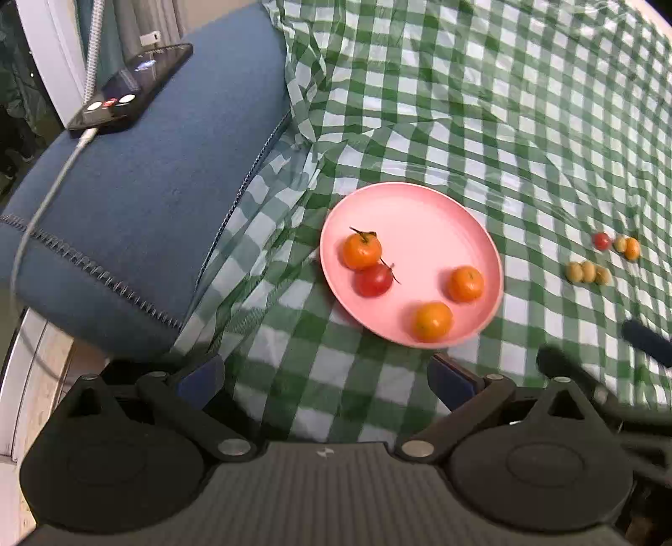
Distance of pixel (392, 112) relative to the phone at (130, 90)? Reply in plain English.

Looks like 403 mm.

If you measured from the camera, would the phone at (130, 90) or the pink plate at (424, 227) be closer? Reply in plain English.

That would be the phone.

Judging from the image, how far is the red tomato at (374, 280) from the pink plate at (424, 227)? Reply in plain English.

Close to 107 mm.

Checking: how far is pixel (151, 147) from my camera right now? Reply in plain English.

197 mm, roughly.

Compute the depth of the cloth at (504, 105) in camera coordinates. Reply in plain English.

441 mm from the camera.

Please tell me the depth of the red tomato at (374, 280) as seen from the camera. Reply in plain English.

288 mm, roughly.

